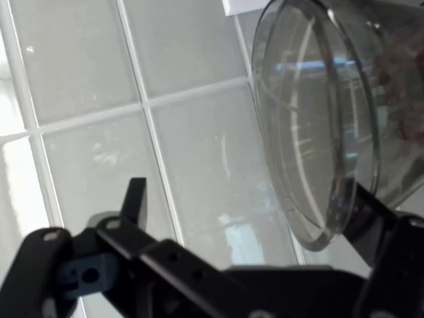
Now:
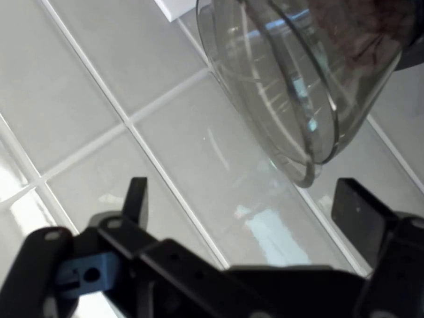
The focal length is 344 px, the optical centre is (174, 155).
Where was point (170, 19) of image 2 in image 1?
[227, 13]
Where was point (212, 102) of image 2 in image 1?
[237, 114]
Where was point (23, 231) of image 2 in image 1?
[2, 176]
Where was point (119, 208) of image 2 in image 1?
[105, 187]
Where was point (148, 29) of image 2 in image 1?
[200, 15]
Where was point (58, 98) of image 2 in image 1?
[84, 53]
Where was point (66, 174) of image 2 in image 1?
[64, 134]
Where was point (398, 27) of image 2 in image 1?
out of view
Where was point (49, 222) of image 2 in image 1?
[30, 175]
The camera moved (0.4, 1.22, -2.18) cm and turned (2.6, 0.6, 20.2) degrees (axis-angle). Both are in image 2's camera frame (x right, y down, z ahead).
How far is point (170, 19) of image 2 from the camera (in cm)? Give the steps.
In image 1: (227, 13)
Lens distortion: small
With the camera's turn undone = (227, 13) rotated by (-2.6, -0.6, -20.2) degrees = (174, 22)
Shift in x = 174 − 170 = 4 px, too small to triangulate
Estimated depth ≈ 35.3 cm
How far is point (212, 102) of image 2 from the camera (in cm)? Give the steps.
In image 1: (237, 114)
Lens distortion: small
With the camera's turn undone = (237, 114) rotated by (-2.6, -0.6, -20.2) degrees = (218, 111)
Shift in y = 111 − 102 = 9 px, too small to triangulate
Estimated depth ≈ 34.7 cm
